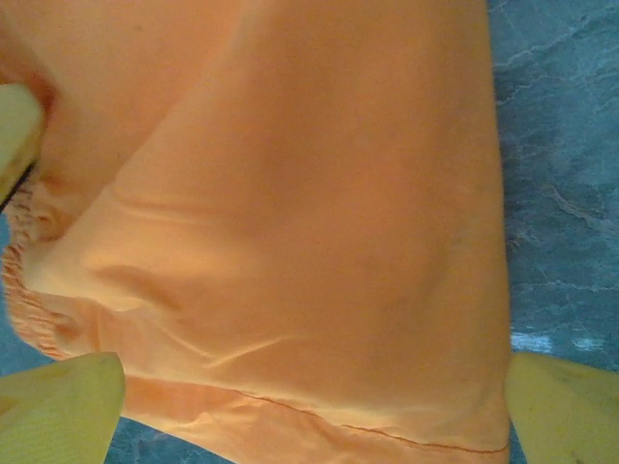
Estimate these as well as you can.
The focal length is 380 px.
Q: Give me the range from the camera to point (555,245).
A. 127 millimeters
B. 259 millimeters
A: A. 127 millimeters
Q: Let me know whether point (439,201) is farther from the camera than 70 millimeters.
A. No
B. Yes
A: B. Yes
Q: Please compute the straight-line distance between point (487,344) and point (439,201).
A. 108 millimeters
B. 52 millimeters
C. 225 millimeters
D. 468 millimeters
A: B. 52 millimeters
Q: In this picture, how far from the camera is point (376,152)?
A. 59 millimeters
B. 29 millimeters
C. 120 millimeters
D. 244 millimeters
A: C. 120 millimeters
